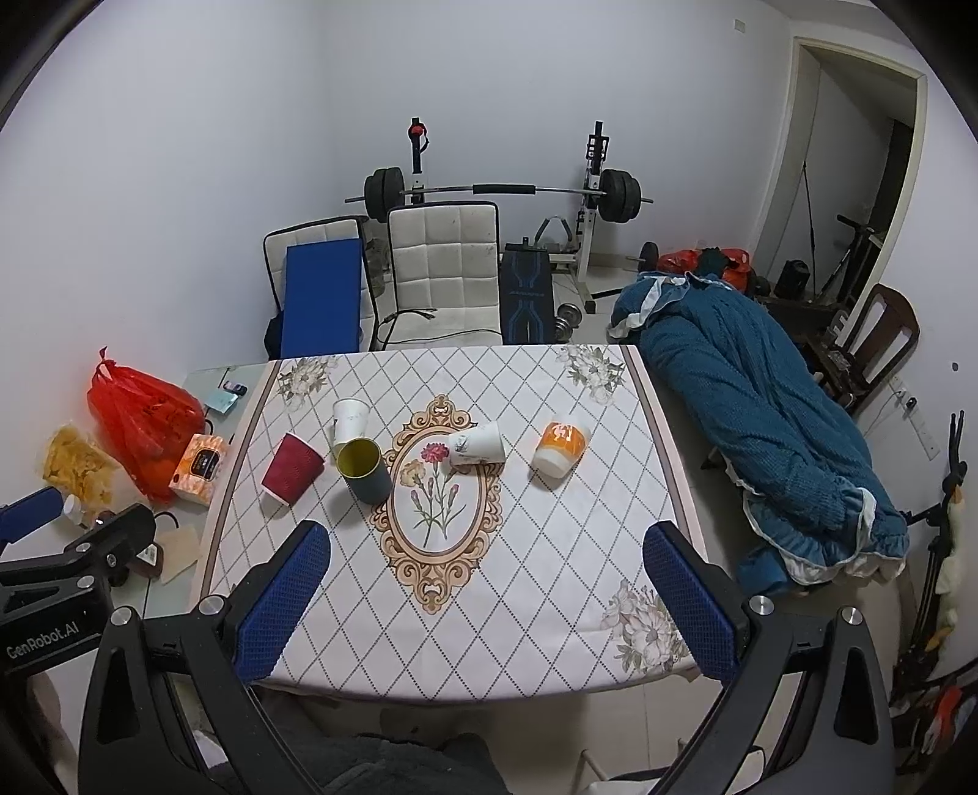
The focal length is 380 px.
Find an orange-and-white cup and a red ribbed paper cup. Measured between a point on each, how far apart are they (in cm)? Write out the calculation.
Orange-and-white cup: at (565, 440), depth ≈ 60.5 cm
Red ribbed paper cup: at (297, 465), depth ≈ 58.4 cm
Difference in the image plane ≈ 45.4 cm
Depth difference = 60.5 - 58.4 = 2.1 cm
Straight-line distance = √(difference in the image plane² + depth difference²) = √(45.4² + 2.1²) = 45.4 cm
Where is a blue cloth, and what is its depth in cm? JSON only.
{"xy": [745, 384], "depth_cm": 123.3}
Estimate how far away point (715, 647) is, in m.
0.06
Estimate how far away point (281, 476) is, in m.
0.57
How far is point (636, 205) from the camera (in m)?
1.74
